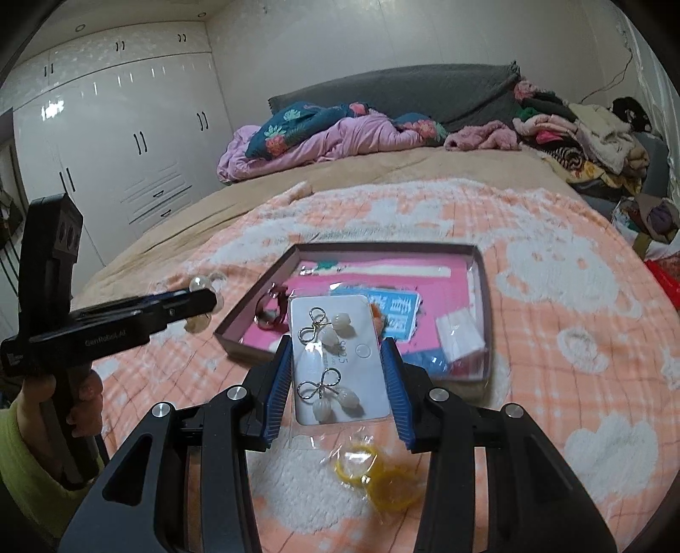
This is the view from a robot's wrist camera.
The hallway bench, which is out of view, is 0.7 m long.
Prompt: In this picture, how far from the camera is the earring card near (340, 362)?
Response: ~107 millimetres

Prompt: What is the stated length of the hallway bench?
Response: 0.7 m

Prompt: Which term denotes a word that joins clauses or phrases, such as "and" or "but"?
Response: A conjunction

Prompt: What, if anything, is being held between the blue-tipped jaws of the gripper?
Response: The gripper is holding a white card with earrings attached to it.

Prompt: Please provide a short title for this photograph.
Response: Robotic Gripper at Work in a Bedroom

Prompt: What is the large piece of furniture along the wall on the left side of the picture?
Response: It is a white wardrobe with dark handles.

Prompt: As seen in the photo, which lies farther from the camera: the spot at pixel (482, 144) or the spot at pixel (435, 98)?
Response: the spot at pixel (435, 98)

